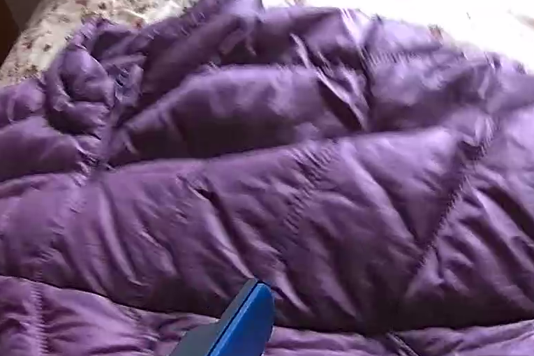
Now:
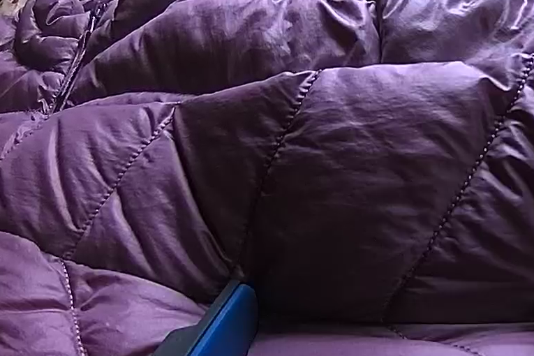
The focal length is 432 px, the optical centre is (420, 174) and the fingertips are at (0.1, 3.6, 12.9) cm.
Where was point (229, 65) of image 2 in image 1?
[246, 134]
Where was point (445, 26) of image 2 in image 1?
[422, 98]
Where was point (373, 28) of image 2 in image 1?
[364, 101]
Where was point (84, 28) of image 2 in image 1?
[110, 95]
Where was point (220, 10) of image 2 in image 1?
[234, 85]
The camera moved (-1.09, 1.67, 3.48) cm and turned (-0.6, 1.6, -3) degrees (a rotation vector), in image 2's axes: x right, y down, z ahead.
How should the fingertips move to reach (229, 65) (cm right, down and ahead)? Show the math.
Same point in image 1: (246, 134)
Lens distortion: too large to triangulate
Depth by eye ≈ 13.6 cm
Right of the camera ≈ -6.6 cm
Down from the camera ≈ -3.8 cm
From the fingertips = (right, down, depth) − fingertips = (-6.6, -3.8, 13.6) − (0.1, 3.6, 12.9) = (-6.7, -7.4, 0.7) cm
Between the fingers? no
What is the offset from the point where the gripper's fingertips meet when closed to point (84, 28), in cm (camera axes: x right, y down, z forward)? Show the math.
Same point in image 1: (110, 95)
Lens distortion: too large to triangulate
Depth by eye ≈ 16.8 cm
Right of the camera ≈ -17.9 cm
Down from the camera ≈ -7.8 cm
From the fingertips = (right, down, depth) − fingertips = (-17.9, -7.8, 16.8) − (0.1, 3.6, 12.9) = (-18.0, -11.4, 3.9) cm
Between the fingers? no
